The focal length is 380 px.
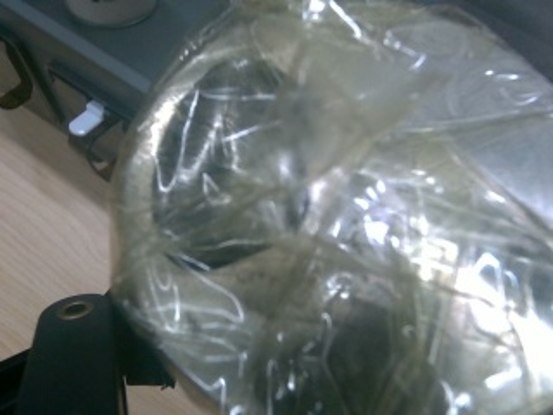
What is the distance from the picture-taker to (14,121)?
31.8cm

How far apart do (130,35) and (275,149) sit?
0.137 metres

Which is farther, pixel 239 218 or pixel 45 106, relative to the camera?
pixel 45 106

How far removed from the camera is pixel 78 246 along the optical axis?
0.276 m

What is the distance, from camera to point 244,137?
158 millimetres

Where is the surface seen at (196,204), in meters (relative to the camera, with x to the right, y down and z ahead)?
(-0.028, -0.001, 0.132)

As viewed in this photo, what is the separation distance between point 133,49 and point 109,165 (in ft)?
0.243

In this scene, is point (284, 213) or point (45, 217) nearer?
point (284, 213)

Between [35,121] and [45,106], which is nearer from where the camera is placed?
[45,106]

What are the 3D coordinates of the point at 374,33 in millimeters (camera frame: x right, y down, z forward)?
(48, -85, 182)

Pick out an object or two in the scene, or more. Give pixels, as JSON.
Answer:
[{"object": "jar", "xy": [367, 215]}]

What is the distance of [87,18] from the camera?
0.218m

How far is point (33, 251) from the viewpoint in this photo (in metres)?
0.269

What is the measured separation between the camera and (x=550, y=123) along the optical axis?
6.11 inches

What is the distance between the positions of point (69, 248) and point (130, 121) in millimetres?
125

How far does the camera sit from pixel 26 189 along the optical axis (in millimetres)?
291

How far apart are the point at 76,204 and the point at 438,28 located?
0.888 ft

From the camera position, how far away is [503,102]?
16.2cm
